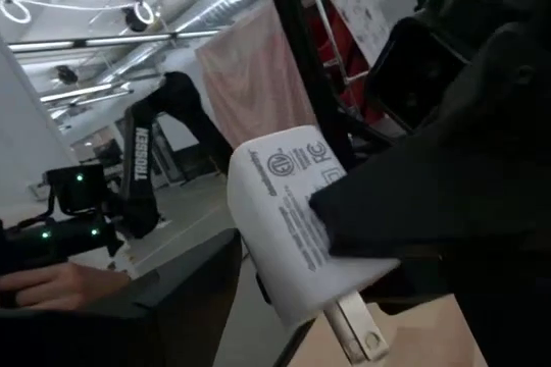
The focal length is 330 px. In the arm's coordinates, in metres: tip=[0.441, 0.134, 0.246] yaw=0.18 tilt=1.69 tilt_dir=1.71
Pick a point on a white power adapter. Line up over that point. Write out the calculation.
White power adapter: pixel (291, 229)
Going straight down, the gripper lands at: (342, 241)
Offset right in the image ≈ -0.012 m
Offset up in the image ≈ -0.012 m (measured parallel to the ground, though from here the point appears above the landing spot)
Image right, in the arm's axes = (cos(yaw), sin(yaw)) = (cos(0.18), sin(0.18)) = (0.984, 0.179)
Image up, in the arm's axes = (-sin(yaw), cos(yaw)) = (-0.179, 0.984)
Move = offset right · image right + offset up · image up = -0.012 · (0.984, 0.179) + (-0.012) · (-0.179, 0.984) = (-0.010, -0.014) m
Goal = tip + move = (0.441, 0.134) + (-0.010, -0.014) = (0.431, 0.120) m
Distance to move = √((-0.010)² + (-0.014)²) = 0.017 m
Lined up before moving (within 0.02 m)? 0.017 < 0.02, so yes
